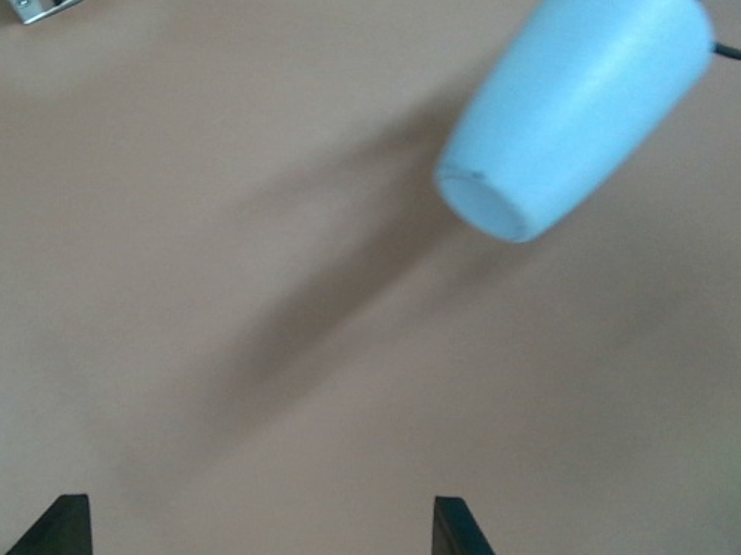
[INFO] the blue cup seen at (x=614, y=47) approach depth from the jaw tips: 67 millimetres.
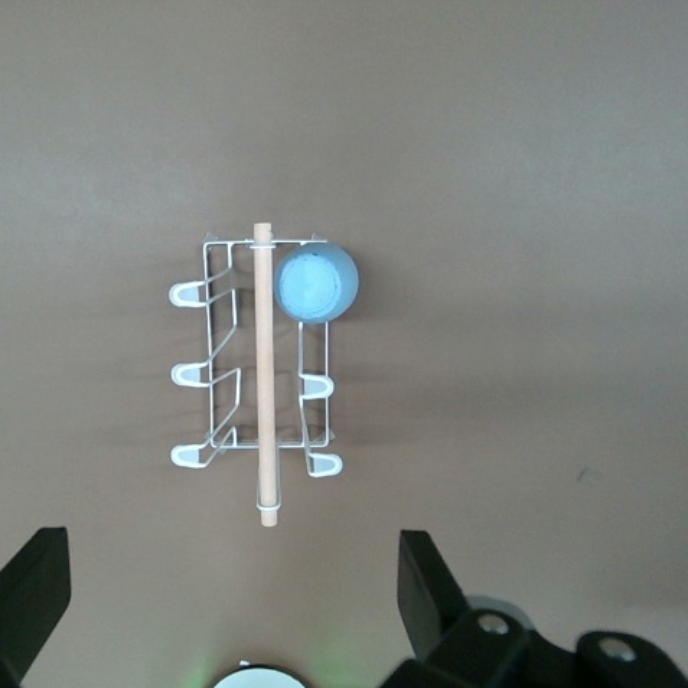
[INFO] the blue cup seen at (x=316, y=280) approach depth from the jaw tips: 290 millimetres.
